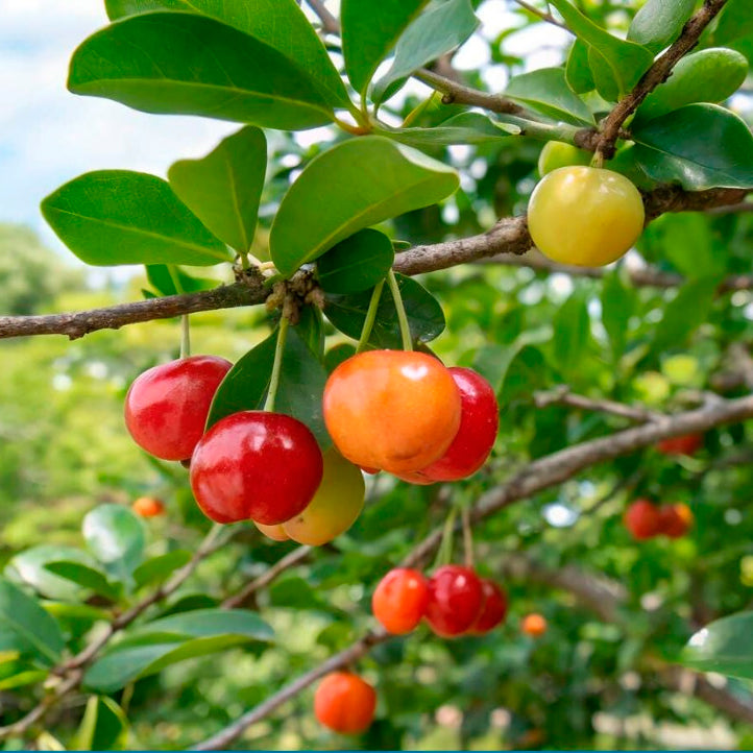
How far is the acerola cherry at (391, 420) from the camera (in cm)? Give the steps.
Endpoints: (322, 411), (461, 411)
Physical size ≈ 2.1 cm
Size in pixels = 461 - 322 = 139 px
Focal length ≈ 1020 px
Distance from the camera = focal length × physical size / size in pixels = 1020 × 2.1 / 139 = 15.4 cm
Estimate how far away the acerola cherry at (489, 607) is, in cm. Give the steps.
Endpoints: (492, 580), (480, 635)
Physical size ≈ 2.0 cm
Size in pixels = √((492 - 480)² + (635 - 580)²) = 56 px
Distance from the camera = focal length × physical size / size in pixels = 1020 × 2.0 / 56 = 36.4 cm
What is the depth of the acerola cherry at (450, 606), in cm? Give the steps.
Endpoints: (454, 564), (454, 637)
Physical size ≈ 2.3 cm
Size in pixels = 637 - 564 = 73 px
Distance from the camera = focal length × physical size / size in pixels = 1020 × 2.3 / 73 = 32.1 cm
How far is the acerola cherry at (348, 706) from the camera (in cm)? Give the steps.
Endpoints: (344, 670), (344, 734)
Physical size ≈ 2.7 cm
Size in pixels = 734 - 670 = 64 px
Distance from the camera = focal length × physical size / size in pixels = 1020 × 2.7 / 64 = 43.0 cm
